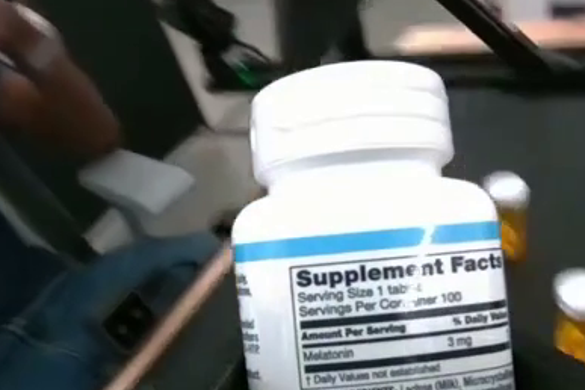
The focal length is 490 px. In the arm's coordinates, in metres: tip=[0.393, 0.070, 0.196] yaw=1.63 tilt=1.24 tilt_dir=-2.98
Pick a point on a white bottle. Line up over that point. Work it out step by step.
White bottle: at (369, 254)
Going straight down, the gripper lands at: (369, 339)
Offset right in the image ≈ 0.006 m
Offset up in the image ≈ -0.010 m (as if seen from straight overhead; perspective puts the point's pixel above the landing spot)
Image right, in the arm's axes = (cos(yaw), sin(yaw)) = (cos(1.63), sin(1.63)) = (-0.059, 0.998)
Image up, in the arm's axes = (-sin(yaw), cos(yaw)) = (-0.998, -0.059)
Move = offset right × image right + offset up × image up = 0.006 × (-0.059, 0.998) + (-0.010) × (-0.998, -0.059) = (0.010, 0.007) m
Goal = tip + move = (0.393, 0.070) + (0.010, 0.007) = (0.403, 0.077) m
Length of the move = √(0.010² + 0.007²) = 0.012 m
Lined up before the move (within 0.02 m)? 0.012 < 0.02, so yes
